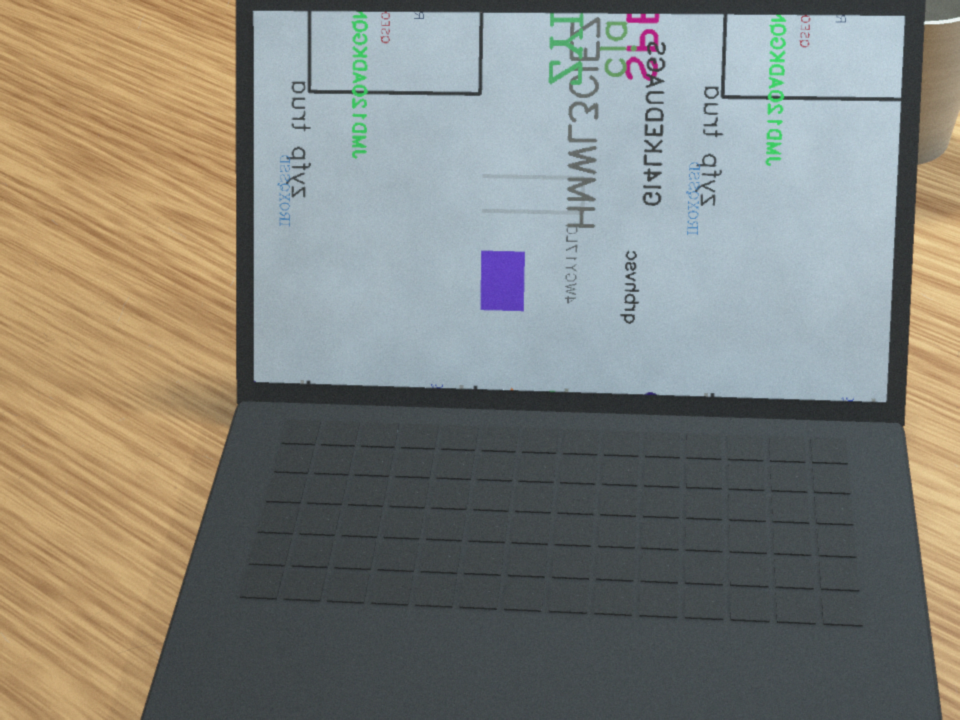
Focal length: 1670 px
is the spot at (750, 377) nearer to camera compared to the spot at (79, 290)
Yes or no?
yes
Has the laptop at (566, 368) got more than 0.59 m of space between it and the camera? Yes or no?
yes
Tell me the distance between the camera and the spot at (646, 131).
about 0.774 m
Estimate depth: the spot at (358, 180).
about 0.792 m
how far the laptop at (566, 368) from the spot at (447, 434)
about 0.065 m
